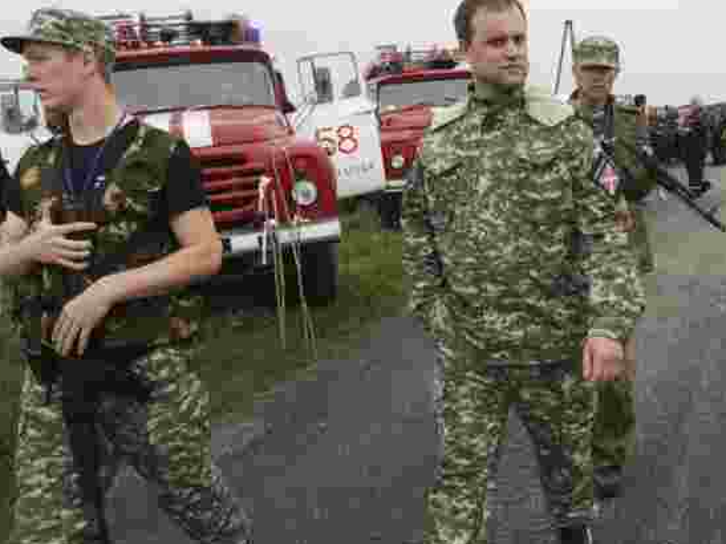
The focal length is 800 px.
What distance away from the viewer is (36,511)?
2548 mm

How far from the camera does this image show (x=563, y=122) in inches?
99.1

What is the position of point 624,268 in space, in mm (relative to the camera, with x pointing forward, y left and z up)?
(2473, -836, 11)

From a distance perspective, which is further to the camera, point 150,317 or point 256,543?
point 256,543

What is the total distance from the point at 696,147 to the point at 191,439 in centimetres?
1759

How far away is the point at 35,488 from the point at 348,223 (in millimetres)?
11760

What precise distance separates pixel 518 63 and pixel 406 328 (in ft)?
16.4

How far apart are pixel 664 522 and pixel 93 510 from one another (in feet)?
7.55

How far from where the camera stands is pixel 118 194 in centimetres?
250

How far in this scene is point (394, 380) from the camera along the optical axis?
581 centimetres

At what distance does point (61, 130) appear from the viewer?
269 centimetres

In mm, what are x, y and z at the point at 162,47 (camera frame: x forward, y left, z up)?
(8127, 1886, 2163)

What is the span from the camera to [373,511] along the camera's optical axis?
3.80 metres

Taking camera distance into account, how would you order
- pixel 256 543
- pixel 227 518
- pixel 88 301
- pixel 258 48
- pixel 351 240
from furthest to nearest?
pixel 351 240
pixel 258 48
pixel 256 543
pixel 227 518
pixel 88 301

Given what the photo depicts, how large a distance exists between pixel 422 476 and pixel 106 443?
6.08ft

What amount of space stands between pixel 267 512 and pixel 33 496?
152 cm

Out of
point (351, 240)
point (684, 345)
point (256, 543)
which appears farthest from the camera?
point (351, 240)

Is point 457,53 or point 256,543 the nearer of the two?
point 457,53

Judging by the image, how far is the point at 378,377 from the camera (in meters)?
5.90

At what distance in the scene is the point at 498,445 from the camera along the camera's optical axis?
2.66 metres

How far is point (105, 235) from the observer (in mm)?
2524

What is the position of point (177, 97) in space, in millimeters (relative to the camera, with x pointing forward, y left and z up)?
(7783, 1679, 1612)

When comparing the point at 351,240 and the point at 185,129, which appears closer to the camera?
the point at 185,129
